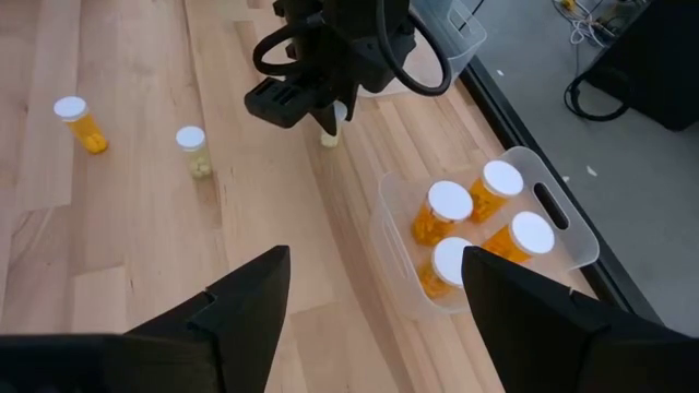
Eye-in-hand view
pixel (653, 131) z-depth:
2.04 metres
farther one between pixel (128, 139) and pixel (684, 175):
pixel (684, 175)
camera range to pixel (601, 93):
2.12 metres
farther item, pixel (389, 155) vs pixel (607, 213):
pixel (607, 213)
straight-line distance pixel (601, 93) to pixel (389, 155):
2.30 metres
